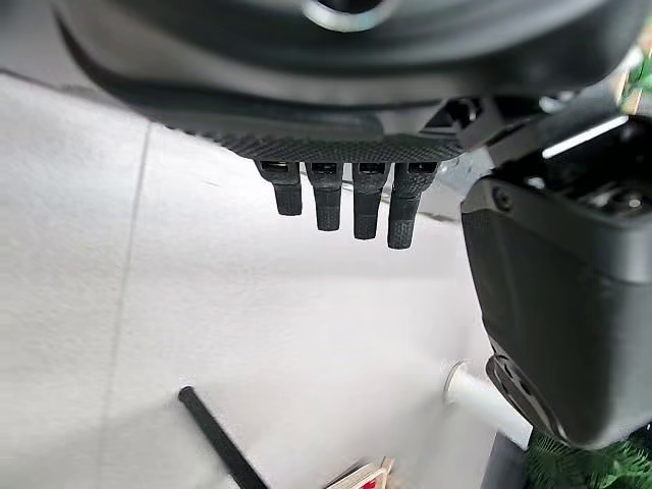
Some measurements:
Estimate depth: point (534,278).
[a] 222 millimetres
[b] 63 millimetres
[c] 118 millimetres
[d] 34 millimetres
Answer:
b
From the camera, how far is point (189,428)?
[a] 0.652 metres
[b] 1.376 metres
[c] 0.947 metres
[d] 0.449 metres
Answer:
a
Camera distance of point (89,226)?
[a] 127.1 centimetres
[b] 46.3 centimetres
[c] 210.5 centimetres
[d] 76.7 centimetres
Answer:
b
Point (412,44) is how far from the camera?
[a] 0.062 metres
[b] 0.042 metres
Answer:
b
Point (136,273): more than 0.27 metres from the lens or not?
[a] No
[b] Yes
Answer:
b
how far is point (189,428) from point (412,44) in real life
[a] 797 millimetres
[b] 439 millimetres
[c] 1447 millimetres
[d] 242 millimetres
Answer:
a
